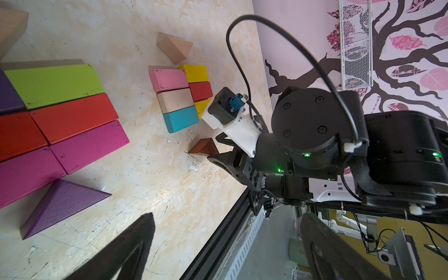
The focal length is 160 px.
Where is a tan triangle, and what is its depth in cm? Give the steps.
Location: (175, 48)
Opposite edges: (166, 55), (182, 40)
Span in the image = sqrt((182 - 166)^2 + (55 - 40)^2) = 22 px
True span: about 3.5 cm
Depth = focal length * true span / span in the image = 160 * 3.5 / 22 = 25.5 cm
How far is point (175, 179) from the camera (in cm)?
25.3
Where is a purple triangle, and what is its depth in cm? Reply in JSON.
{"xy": [61, 206], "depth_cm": 12.8}
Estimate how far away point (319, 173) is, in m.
0.19
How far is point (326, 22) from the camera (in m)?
0.57
